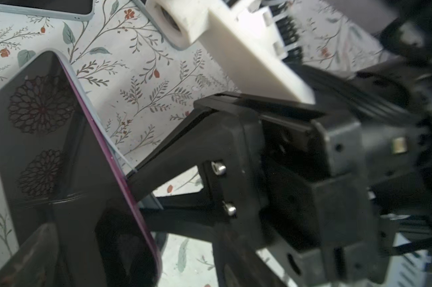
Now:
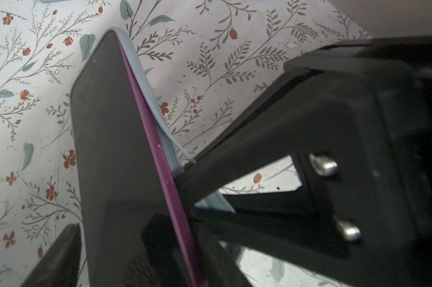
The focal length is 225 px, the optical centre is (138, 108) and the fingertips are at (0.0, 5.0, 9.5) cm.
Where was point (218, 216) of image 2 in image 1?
[152, 212]
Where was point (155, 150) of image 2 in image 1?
[109, 158]
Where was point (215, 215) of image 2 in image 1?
[150, 212]
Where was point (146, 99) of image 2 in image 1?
[93, 116]
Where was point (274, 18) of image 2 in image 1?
[185, 67]
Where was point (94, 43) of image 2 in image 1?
[30, 59]
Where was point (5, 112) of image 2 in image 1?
out of view
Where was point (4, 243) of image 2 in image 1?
out of view
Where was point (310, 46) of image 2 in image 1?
[206, 91]
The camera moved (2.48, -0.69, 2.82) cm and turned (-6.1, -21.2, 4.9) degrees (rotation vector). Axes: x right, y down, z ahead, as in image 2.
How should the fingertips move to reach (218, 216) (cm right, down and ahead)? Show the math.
Match in image 1: (152, 212)
Lens distortion: small
Without the rotation = (152, 212) rotated by (6.1, 21.2, -4.9) degrees = (248, 188)
Shift in x = 248 - 218 = 30 px
Pixels from centre = 248 - 138 = 110 px
Depth = (focal length * move right - pixels from centre * move ahead) / shift = (225 * 2.48 - 110 * 2.82) / 30 = (558 - 310.2) / 30 = 247.8 / 30 = 8.3 cm
Right of the camera ≈ 3.0 cm
Down from the camera ≈ 3.7 cm
Offset = (right, down, depth) - fingertips = (3.0, 3.7, 8.3) - (0.0, 5.0, 9.5) = (3.0, -1.3, -1.2) cm
Between the fingers? maybe
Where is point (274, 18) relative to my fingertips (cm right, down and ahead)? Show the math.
Match in image 1: (185, 67)
Lens distortion: small
Without the rotation = (185, 67) rotated by (6.1, 21.2, -4.9) degrees = (281, 24)
Shift in x = 281 - 274 = 7 px, too small to triangulate
Estimated depth ≈ 21.9 cm
Right of the camera ≈ 13.4 cm
Down from the camera ≈ -8.3 cm
Offset = (right, down, depth) - fingertips = (13.4, -8.3, 21.9) - (0.0, 5.0, 9.5) = (13.4, -13.3, 12.4) cm
Between the fingers? no
